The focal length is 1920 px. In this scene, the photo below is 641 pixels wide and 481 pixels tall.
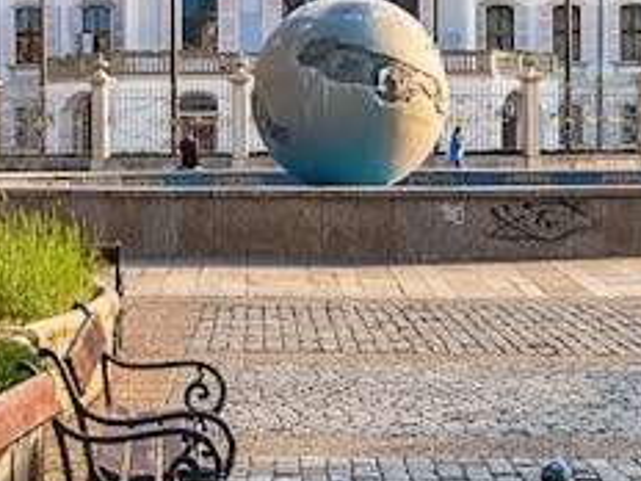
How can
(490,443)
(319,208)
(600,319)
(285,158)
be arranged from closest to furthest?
1. (490,443)
2. (600,319)
3. (319,208)
4. (285,158)

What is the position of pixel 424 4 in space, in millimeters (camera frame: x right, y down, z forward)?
(2742, -6294, 50957)

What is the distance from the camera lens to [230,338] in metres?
12.5

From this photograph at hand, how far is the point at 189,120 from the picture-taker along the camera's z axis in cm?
4684

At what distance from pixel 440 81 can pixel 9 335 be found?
45.5 feet

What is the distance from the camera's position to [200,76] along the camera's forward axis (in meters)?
47.2

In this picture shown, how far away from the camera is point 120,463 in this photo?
7.52m

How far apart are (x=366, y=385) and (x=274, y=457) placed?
2156mm

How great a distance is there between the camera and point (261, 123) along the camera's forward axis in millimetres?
21531

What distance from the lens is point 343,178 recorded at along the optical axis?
21.2 meters

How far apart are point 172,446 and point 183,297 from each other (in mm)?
7060

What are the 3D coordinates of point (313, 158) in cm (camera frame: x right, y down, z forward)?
(-8, -90, 2100)

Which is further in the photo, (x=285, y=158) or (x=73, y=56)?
(x=73, y=56)

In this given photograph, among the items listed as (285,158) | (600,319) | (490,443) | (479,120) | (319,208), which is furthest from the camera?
(479,120)

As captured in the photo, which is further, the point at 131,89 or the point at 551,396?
the point at 131,89

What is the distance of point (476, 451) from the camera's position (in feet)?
27.9

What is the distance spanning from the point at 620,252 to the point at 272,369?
827 cm

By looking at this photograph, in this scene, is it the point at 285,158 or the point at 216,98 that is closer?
the point at 285,158

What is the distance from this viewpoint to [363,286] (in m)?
16.1

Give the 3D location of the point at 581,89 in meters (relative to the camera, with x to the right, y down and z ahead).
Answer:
(7.38, -4.29, 54.67)

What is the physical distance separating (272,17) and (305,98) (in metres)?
31.4

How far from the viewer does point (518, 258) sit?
18396mm

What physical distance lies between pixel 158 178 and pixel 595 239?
12.2m
